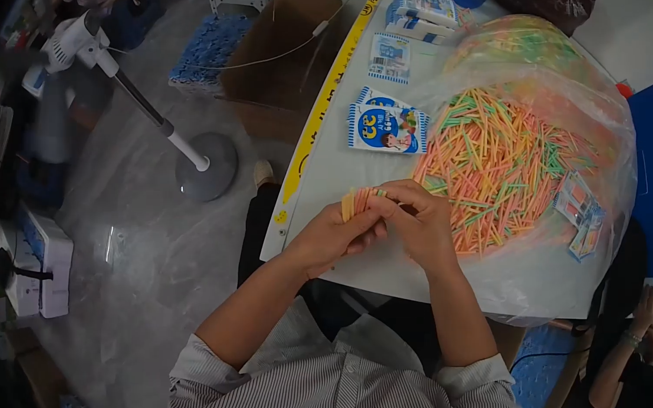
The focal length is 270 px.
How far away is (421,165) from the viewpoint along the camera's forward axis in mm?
338

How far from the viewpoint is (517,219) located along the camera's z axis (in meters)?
0.325

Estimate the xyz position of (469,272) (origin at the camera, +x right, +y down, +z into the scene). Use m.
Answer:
(0.195, 0.097, 0.321)

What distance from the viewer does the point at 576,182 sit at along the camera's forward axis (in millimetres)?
350

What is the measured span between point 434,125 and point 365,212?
0.573 ft

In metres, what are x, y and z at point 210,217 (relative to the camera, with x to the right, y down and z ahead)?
(-0.452, 0.054, 0.961)

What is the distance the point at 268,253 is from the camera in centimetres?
31.2

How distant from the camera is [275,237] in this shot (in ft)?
1.041

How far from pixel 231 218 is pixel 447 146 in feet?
2.737

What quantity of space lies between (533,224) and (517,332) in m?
0.552

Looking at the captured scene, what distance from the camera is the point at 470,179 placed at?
33.6cm

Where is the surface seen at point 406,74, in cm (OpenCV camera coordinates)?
(12.1, -20.7, 37.2)

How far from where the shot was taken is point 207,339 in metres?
0.257

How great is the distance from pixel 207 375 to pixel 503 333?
0.827 meters

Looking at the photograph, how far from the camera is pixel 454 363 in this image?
0.274 metres

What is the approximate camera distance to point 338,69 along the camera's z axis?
366 mm

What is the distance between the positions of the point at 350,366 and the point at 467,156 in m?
0.337

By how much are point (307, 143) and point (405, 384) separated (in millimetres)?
334
